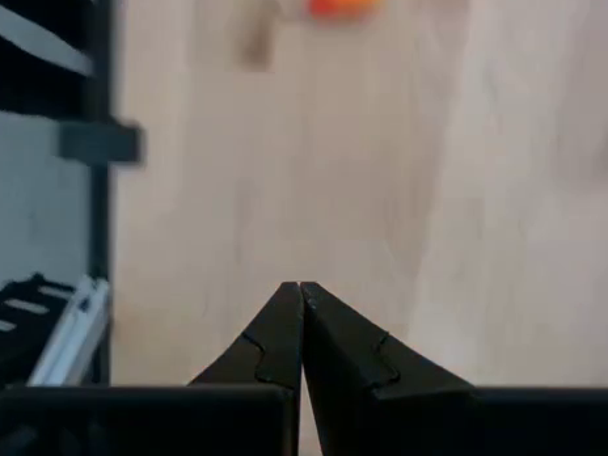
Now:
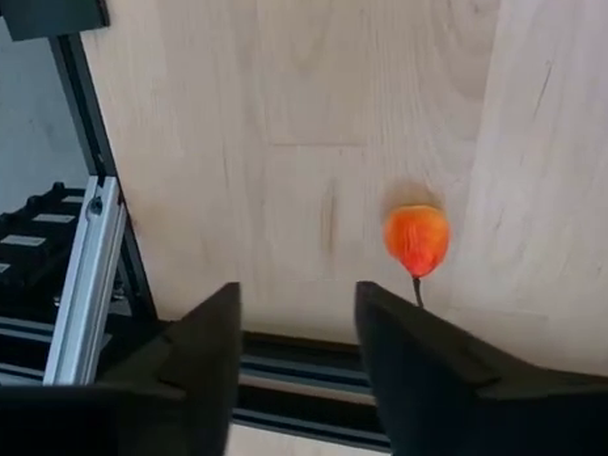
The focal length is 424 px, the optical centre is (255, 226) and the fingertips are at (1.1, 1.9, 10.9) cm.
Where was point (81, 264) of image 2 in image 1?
[57, 355]
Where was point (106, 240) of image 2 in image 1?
[88, 338]
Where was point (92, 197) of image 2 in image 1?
[84, 296]
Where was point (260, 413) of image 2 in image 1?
out of view
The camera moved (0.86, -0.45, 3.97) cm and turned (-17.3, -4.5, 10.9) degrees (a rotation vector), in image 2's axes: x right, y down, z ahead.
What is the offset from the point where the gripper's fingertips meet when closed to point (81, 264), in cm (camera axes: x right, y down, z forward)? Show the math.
Same point in image 1: (57, 355)
Lens distortion: small
With the camera's turn undone = (57, 355) rotated by (17.3, 4.5, -10.9) degrees = (119, 251)
Shift in x = 119 - 81 = 38 px
Pixels from centre = 119 - 255 = -136 px
Depth = (focal length · move right - pixels from centre · move ahead) / shift = (424 · 0.86 - (-136) · 3.97) / 38 = (364.64 - (-539.92)) / 38 = 904.56 / 38 = 23.8 cm
Right of the camera = (x - centre x) · depth / focal length = (81 - 255) · 23.8 / 424 = -9.8 cm
Down from the camera = (y - centre y) · depth / focal length = (264 - 226) · 23.8 / 424 = 2.1 cm
From the fingertips = (right, down, depth) - fingertips = (-9.8, 2.1, 23.8) - (1.1, 1.9, 10.9) = (-10.9, 0.2, 12.9) cm
Between the fingers? no
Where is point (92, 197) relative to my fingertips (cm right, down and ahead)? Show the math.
Same point in image 1: (84, 296)
Lens distortion: small
With the camera's turn undone = (84, 296) rotated by (17.3, 4.5, -10.9) degrees = (127, 194)
Shift in x = 127 - 92 = 35 px
Pixels from centre = 127 - 255 = -128 px
Depth = (focal length · move right - pixels from centre · move ahead) / shift = (424 · 0.86 - (-128) · 3.97) / 35 = (364.64 - (-508.16)) / 35 = 872.8 / 35 = 24.9 cm
Right of the camera = (x - centre x) · depth / focal length = (92 - 255) · 24.9 / 424 = -9.6 cm
Down from the camera = (y - centre y) · depth / focal length = (197 - 226) · 24.9 / 424 = -1.7 cm
From the fingertips = (right, down, depth) - fingertips = (-9.6, -1.7, 24.9) - (1.1, 1.9, 10.9) = (-10.7, -3.6, 14.0) cm
Between the fingers? no
